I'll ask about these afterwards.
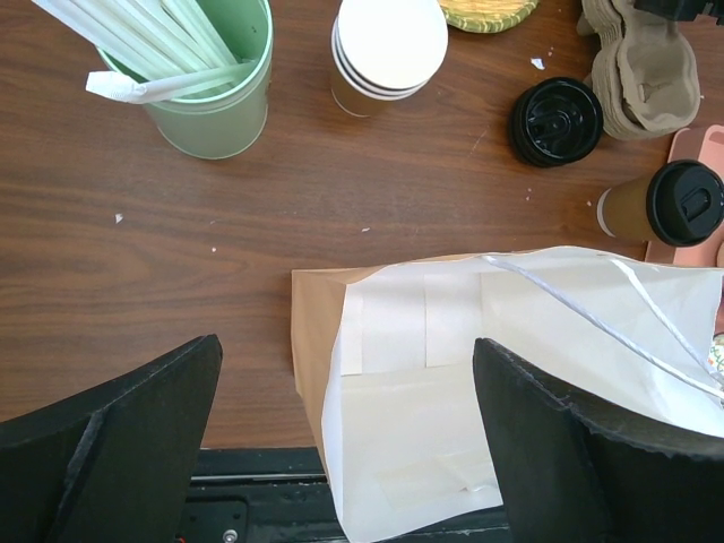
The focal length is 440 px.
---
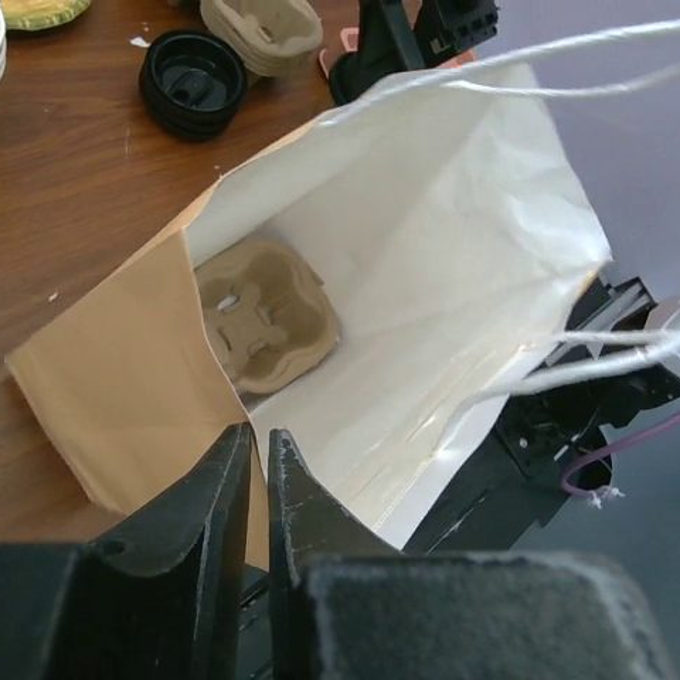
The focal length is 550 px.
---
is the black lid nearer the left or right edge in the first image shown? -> Right
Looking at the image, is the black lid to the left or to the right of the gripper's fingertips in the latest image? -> Left
